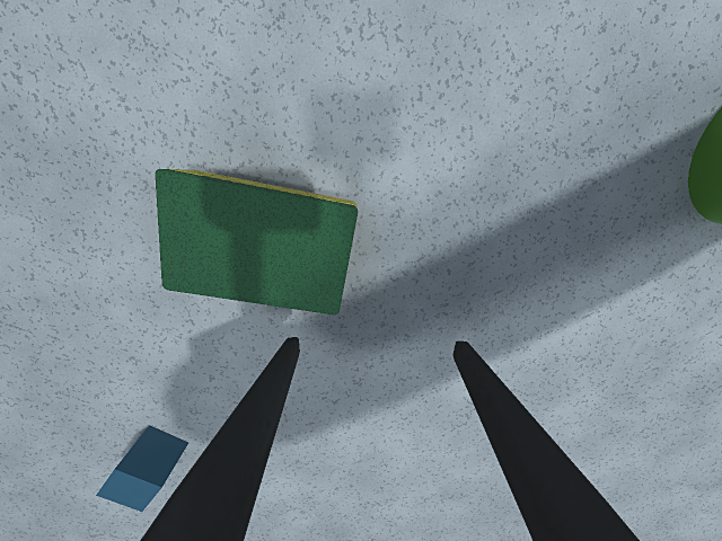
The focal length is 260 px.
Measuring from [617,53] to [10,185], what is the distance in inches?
13.33

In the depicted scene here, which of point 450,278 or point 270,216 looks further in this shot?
point 450,278

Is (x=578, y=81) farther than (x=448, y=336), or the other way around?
(x=448, y=336)

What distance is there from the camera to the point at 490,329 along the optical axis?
0.194 meters

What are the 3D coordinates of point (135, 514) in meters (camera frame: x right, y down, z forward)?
(-0.213, 0.231, 0.250)

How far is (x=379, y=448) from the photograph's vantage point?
23.2cm

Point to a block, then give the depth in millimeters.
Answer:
(143, 469), 190 millimeters

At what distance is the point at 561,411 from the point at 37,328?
0.402m

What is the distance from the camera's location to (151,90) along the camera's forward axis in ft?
0.447

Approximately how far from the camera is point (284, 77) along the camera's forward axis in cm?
13.7

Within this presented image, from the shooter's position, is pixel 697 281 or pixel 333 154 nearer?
pixel 333 154

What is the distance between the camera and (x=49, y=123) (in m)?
0.139

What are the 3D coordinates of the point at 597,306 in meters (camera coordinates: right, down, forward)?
(0.171, 0.026, 0.191)

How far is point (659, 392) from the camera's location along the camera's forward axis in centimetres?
22.3

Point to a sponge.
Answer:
[253, 240]

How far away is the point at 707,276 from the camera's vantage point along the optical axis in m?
0.187

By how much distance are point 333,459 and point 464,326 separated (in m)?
0.167

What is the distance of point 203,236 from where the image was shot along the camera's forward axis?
5.22 inches

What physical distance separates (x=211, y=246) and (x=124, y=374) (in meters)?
0.146
